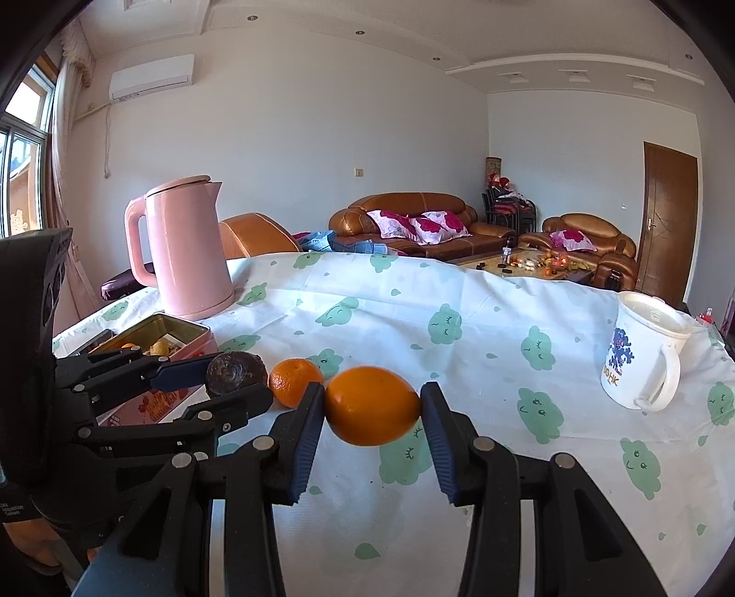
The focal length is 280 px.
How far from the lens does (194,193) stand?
0.339 m

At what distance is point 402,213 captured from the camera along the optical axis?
9.196ft

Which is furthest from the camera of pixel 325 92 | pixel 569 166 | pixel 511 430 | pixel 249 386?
pixel 569 166

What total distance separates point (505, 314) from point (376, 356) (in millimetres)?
170

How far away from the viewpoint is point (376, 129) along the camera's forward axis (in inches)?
104.51

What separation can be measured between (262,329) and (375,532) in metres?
0.292

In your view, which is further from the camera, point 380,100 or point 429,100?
point 429,100

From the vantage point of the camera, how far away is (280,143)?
2181 mm

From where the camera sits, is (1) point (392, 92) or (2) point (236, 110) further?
(1) point (392, 92)

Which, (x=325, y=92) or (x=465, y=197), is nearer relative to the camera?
(x=325, y=92)

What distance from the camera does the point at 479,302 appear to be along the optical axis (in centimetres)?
34.5

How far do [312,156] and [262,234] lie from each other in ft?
5.159

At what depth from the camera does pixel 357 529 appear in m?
0.132

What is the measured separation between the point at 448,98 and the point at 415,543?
443.7cm

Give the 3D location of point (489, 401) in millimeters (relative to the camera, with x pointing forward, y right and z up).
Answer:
(226, 104, -75)

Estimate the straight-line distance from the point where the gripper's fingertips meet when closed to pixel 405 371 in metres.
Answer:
0.148

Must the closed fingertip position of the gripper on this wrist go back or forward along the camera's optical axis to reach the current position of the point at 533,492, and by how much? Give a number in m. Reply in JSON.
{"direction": "back", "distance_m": 0.069}

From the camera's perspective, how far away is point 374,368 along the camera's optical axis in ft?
0.387

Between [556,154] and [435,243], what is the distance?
2643 mm

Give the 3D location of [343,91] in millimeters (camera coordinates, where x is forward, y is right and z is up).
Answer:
(2268, -286, 2377)

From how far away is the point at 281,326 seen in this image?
0.369 m

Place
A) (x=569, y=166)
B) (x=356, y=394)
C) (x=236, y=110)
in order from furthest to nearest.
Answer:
(x=569, y=166), (x=236, y=110), (x=356, y=394)

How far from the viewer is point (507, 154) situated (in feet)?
11.557

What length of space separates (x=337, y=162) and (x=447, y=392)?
2.881m

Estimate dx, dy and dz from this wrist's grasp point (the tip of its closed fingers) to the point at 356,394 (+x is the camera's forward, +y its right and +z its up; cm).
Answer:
(-2.2, -0.7, 0.6)

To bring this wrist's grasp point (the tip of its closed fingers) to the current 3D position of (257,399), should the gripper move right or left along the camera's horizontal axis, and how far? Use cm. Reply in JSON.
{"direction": "left", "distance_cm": 6.3}

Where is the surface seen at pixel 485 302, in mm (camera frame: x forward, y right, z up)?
(342, 147, 17)
